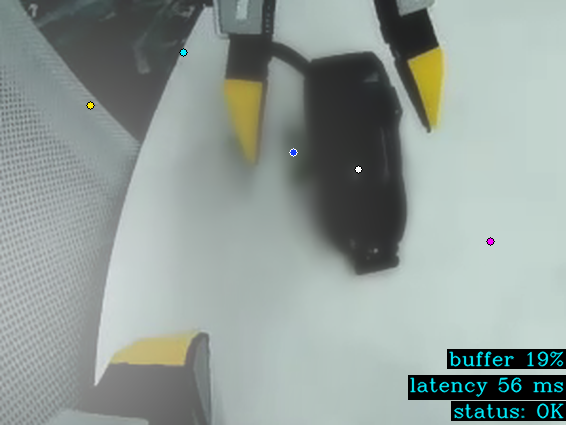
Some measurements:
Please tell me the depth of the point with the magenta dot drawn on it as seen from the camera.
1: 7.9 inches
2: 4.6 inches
1
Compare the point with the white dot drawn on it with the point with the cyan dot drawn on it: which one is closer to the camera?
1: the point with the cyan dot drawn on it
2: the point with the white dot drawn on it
2
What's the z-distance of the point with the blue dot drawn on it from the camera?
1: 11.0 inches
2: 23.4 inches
1
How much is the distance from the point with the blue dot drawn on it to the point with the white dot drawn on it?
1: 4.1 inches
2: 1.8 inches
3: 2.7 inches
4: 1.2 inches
1
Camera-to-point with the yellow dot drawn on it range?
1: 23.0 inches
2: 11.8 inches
2
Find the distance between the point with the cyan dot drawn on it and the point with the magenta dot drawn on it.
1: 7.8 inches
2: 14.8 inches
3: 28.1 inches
2
